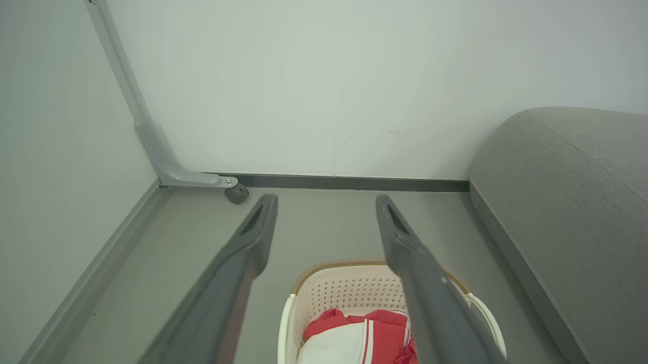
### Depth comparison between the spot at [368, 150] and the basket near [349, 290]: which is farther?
the spot at [368, 150]

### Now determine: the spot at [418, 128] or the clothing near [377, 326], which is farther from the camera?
the spot at [418, 128]

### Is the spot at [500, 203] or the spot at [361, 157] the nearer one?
the spot at [500, 203]

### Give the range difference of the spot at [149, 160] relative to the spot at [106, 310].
15.4 centimetres

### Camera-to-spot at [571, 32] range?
48.1 centimetres

